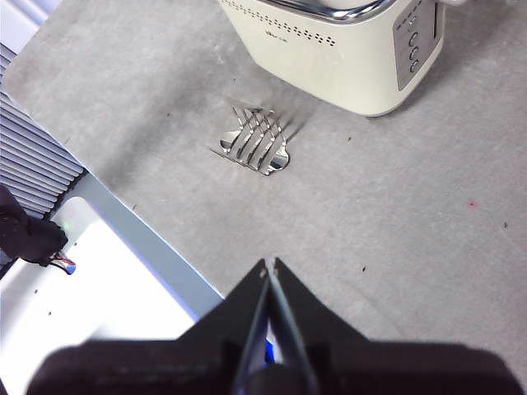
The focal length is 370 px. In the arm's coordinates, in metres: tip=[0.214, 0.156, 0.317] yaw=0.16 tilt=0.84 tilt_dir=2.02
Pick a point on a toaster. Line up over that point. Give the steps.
Toaster: pixel (357, 53)
Where the gripper would land: (357, 341)
Gap right in the picture ≈ 0.034 m
Gap up in the picture ≈ 0.243 m
Picture right, in the arm's axes = (cos(yaw), sin(yaw)) = (cos(0.16), sin(0.16)) = (0.987, 0.159)
Picture up, in the arm's axes = (-sin(yaw), cos(yaw)) = (-0.159, 0.987)
Move = gap right × picture right + gap up × picture up = 0.034 × (0.987, 0.159) + 0.243 × (-0.159, 0.987) = (-0.005, 0.245) m
Target = tip + move = (0.214, 0.156) + (-0.005, 0.245) = (0.209, 0.401) m
Length of the move = √((-0.005)² + 0.245²) = 0.245 m
Lined up before moving (within 0.02 m)? 0.245 ≥ 0.02, so no
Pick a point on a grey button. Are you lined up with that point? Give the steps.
Grey button: pixel (414, 37)
Where the gripper would land: (357, 341)
Gap right in the picture ≈ 0.088 m
Gap up in the picture ≈ 0.269 m
Picture right, in the arm's axes = (cos(yaw), sin(yaw)) = (cos(0.16), sin(0.16)) = (0.987, 0.159)
Picture up, in the arm's axes = (-sin(yaw), cos(yaw)) = (-0.159, 0.987)
Move = gap right × picture right + gap up × picture up = 0.088 × (0.987, 0.159) + 0.269 × (-0.159, 0.987) = (0.044, 0.279) m
Target = tip + move = (0.214, 0.156) + (0.044, 0.279) = (0.258, 0.435) m
Length of the move = √(0.044² + 0.279²) = 0.282 m
Lined up (within 0.02 m)? 0.282 ≥ 0.02, so no
